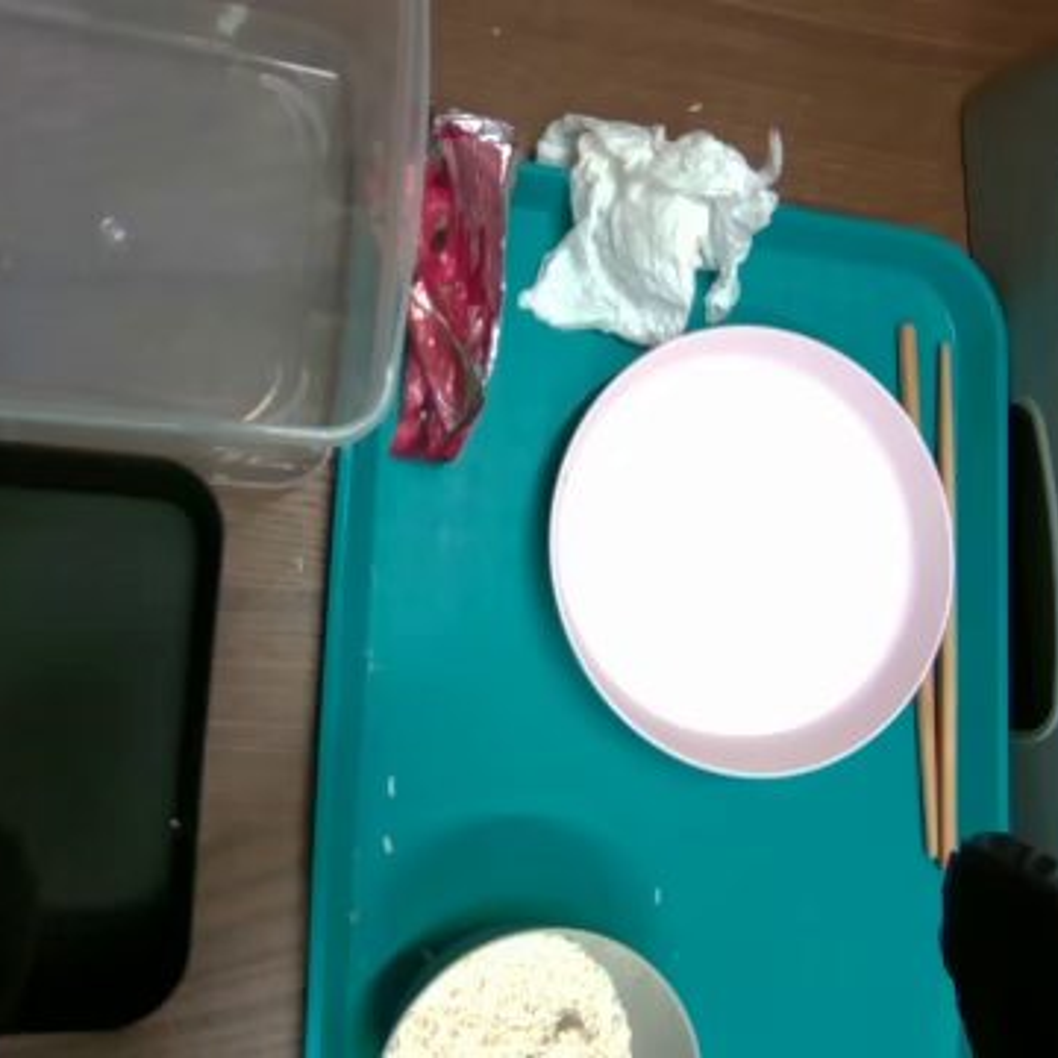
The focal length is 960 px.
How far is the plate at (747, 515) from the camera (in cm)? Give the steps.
Physical size ≈ 18.9 cm
Opposite edges: (752, 327), (752, 774)
Size in the image = 774 − 327 = 447 px
Distance = focal length × physical size ÷ size in the image = 960 × 18.9 ÷ 447 = 40.6 cm
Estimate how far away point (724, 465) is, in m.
0.42
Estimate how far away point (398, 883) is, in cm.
36.6
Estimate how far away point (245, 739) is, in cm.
35.7
